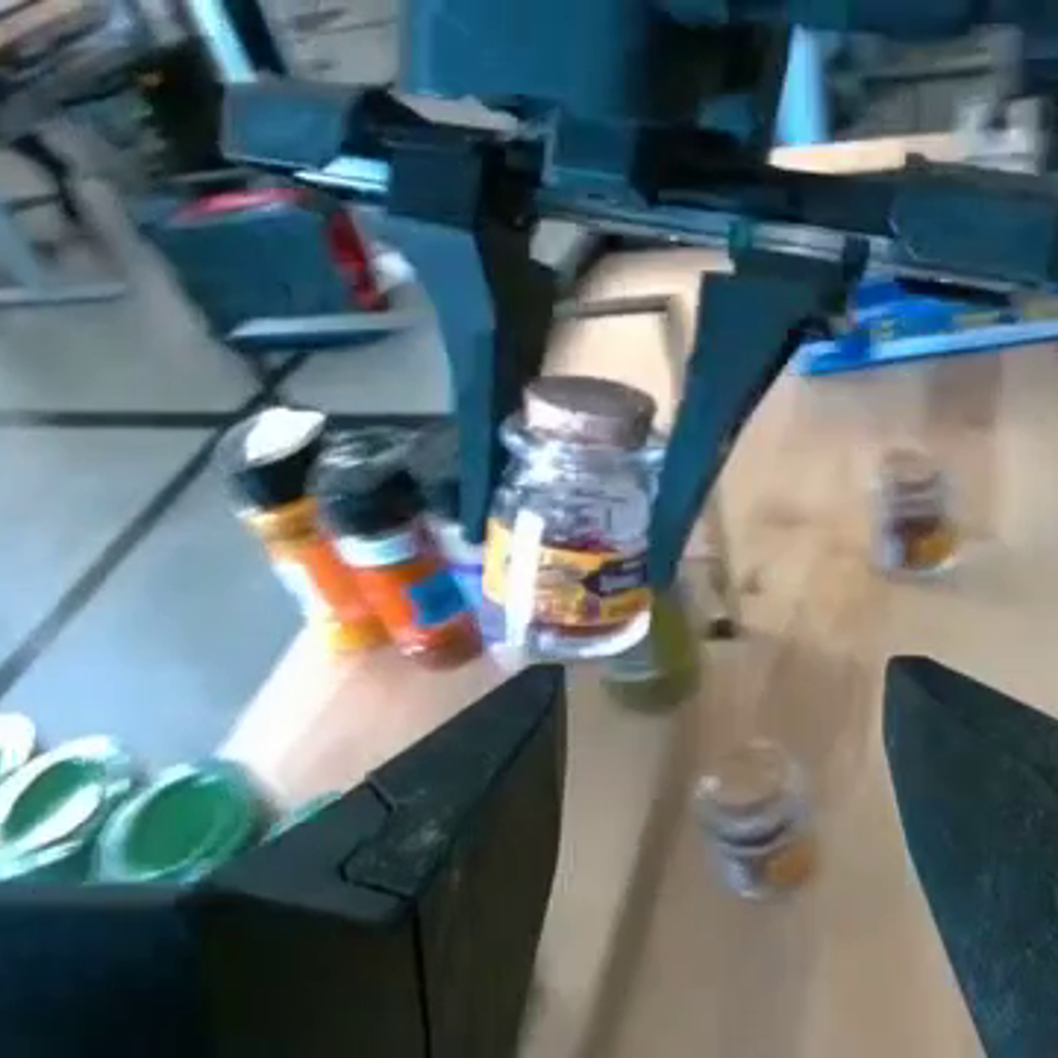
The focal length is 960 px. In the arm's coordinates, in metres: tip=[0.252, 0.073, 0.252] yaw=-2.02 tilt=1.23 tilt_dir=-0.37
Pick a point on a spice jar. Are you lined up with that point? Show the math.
Spice jar: at (568, 533)
Going straight down, the gripper lands: below the image
Offset right in the image ≈ -0.033 m
Offset up in the image ≈ 0.086 m
Image right, in the arm's axes = (cos(yaw), sin(yaw)) = (cos(-2.02), sin(-2.02)) = (-0.434, -0.901)
Image up, in the arm's axes = (-sin(yaw), cos(yaw)) = (0.901, -0.434)
Move = offset right · image right + offset up · image up = -0.033 · (-0.434, -0.901) + 0.086 · (0.901, -0.434) = (0.092, -0.008) m
New position = tip + move = (0.252, 0.073) + (0.092, -0.008) = (0.344, 0.065) m
Distance to move = √(0.092² + (-0.008)²) = 0.092 m
Lined up (within 0.02 m)? 0.092 ≥ 0.02, so no
